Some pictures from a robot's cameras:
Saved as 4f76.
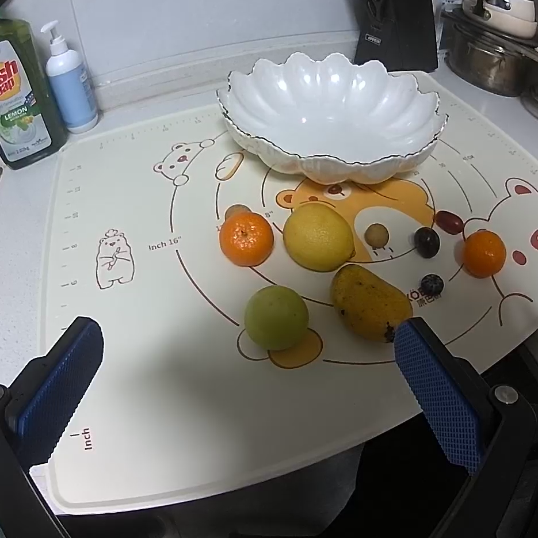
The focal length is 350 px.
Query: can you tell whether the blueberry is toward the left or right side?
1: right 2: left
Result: 1
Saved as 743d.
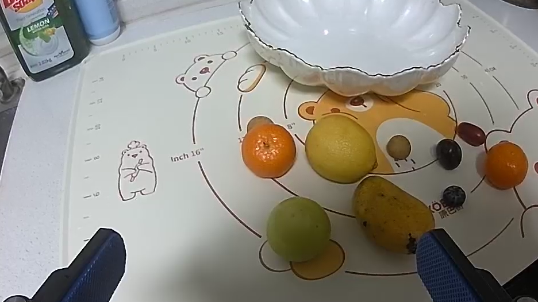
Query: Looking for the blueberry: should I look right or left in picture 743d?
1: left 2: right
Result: 2
